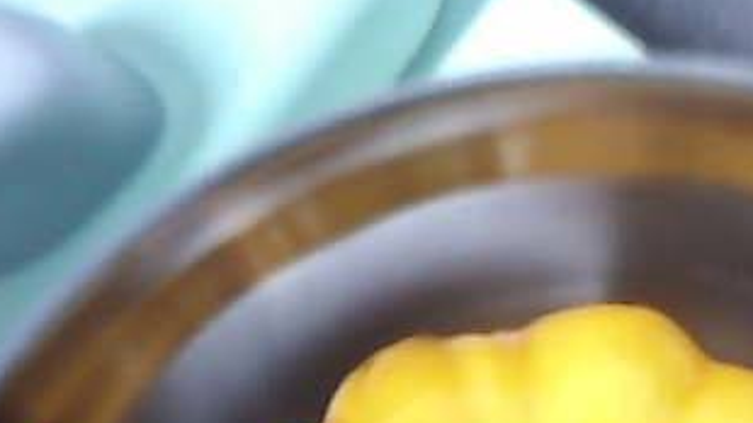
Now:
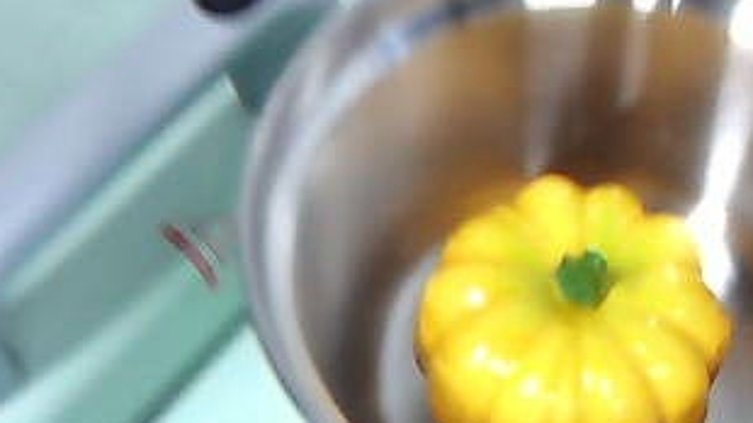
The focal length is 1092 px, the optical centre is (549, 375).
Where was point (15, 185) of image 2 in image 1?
out of view
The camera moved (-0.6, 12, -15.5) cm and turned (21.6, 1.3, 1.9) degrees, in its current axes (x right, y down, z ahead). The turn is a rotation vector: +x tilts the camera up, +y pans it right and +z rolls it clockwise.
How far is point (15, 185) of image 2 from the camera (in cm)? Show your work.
Match in image 1: out of view, so can't triangulate
Depth: about 25.2 cm
